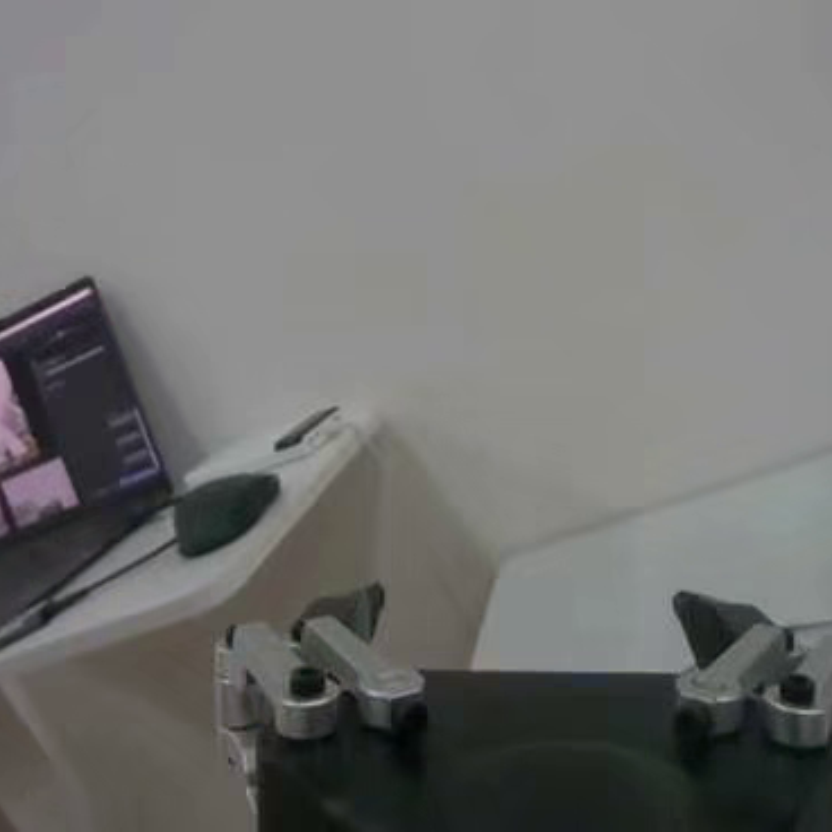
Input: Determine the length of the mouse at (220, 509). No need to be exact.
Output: Around 9 centimetres long.
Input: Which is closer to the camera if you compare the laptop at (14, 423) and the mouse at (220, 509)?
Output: The mouse is closer to the camera.
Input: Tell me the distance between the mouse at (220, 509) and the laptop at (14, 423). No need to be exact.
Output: roughly 45 centimetres
